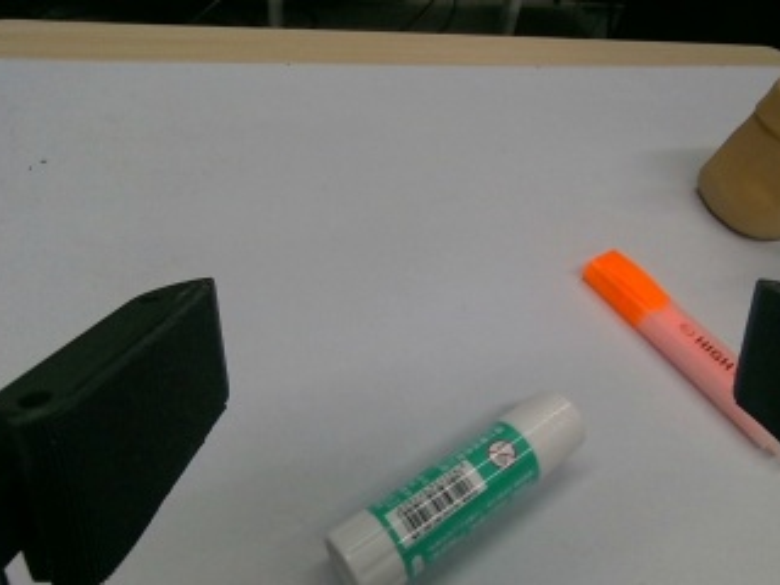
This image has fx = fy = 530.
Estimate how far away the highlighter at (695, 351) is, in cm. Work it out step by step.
True size ≈ 2.3 cm
Opposite edges: (677, 370), (711, 335)
Size in the image = √((711 - 677)² + (370 - 335)²) = 49 px
Distance from the camera = focal length · true size / size in the image = 530 · 2.3 / 49 = 24.9 cm
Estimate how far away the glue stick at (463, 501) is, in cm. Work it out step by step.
True size ≈ 2.2 cm
Opposite edges: (438, 464), (477, 522)
Size in the image = √((477 - 438)² + (522 - 464)²) = 70 px
Distance from the camera = focal length · true size / size in the image = 530 · 2.2 / 70 = 16.7 cm
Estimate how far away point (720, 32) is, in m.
1.185
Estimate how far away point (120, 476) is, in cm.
6.4
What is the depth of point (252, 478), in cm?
18.3
